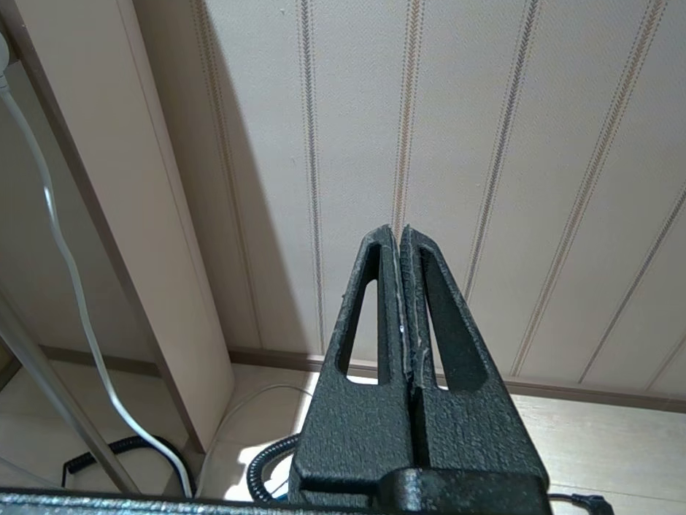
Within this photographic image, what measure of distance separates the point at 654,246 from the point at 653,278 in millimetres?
57

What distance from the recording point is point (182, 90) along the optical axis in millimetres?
589

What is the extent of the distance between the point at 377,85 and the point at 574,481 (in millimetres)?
640

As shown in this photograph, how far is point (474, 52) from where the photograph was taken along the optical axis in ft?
1.589

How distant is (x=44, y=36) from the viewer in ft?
1.253

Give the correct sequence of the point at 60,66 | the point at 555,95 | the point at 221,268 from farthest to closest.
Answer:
the point at 221,268, the point at 555,95, the point at 60,66

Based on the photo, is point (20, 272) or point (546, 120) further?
point (20, 272)

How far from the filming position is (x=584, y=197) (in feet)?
1.855

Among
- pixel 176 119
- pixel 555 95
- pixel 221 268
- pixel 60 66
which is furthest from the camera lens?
pixel 221 268

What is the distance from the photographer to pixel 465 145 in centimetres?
55.4

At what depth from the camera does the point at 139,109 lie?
0.530 metres

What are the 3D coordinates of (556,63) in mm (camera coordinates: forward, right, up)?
(474, 218, 198)

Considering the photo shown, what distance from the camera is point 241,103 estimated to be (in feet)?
1.918

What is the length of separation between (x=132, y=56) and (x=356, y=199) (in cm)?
30.9

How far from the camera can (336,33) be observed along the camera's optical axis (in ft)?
1.652

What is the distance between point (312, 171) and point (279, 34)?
172 mm

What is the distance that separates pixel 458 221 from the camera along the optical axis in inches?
24.80

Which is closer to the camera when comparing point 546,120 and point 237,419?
point 546,120

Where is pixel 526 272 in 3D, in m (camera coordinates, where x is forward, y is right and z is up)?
(0.660, 0.260, -0.021)

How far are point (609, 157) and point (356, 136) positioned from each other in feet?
0.962

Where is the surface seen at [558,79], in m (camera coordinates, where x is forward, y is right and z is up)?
(0.484, 0.225, 0.185)

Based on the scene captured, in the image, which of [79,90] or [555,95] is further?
[555,95]

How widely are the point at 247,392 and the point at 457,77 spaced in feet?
2.142
